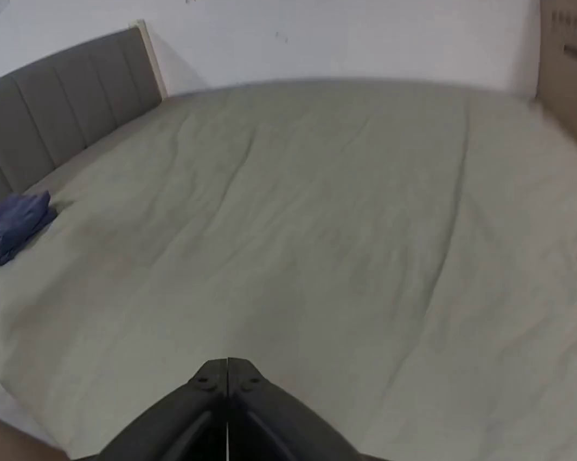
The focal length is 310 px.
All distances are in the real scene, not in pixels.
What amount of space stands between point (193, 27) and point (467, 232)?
48.28 inches

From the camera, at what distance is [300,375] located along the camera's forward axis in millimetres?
249

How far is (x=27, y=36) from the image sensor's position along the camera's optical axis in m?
1.156

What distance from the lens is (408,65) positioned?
94.3 centimetres

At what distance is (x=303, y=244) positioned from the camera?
379mm

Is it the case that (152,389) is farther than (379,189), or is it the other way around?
(379,189)

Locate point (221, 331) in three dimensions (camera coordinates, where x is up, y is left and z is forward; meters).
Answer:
(-0.101, 0.064, 0.290)

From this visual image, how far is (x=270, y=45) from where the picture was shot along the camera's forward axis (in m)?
1.035

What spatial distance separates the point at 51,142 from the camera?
0.754m

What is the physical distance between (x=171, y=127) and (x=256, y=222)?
1.936ft

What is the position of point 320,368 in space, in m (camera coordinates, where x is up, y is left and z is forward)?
(-0.119, -0.031, 0.254)

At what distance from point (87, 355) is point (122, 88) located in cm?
110.3

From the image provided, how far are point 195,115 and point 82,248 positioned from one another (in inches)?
24.13

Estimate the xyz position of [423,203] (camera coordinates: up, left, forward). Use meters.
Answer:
(0.037, -0.194, 0.417)

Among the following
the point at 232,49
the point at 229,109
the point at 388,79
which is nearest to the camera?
the point at 229,109

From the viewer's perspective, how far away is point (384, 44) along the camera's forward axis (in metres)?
0.922

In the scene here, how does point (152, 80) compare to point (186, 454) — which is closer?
point (186, 454)

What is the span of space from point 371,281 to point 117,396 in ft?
0.927

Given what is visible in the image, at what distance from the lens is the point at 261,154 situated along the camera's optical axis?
589mm

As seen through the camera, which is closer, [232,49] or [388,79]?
[388,79]

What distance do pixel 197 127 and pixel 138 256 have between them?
507mm

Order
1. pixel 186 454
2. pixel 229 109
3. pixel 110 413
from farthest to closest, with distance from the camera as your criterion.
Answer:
pixel 229 109
pixel 110 413
pixel 186 454

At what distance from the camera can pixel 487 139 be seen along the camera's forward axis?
1.847 ft
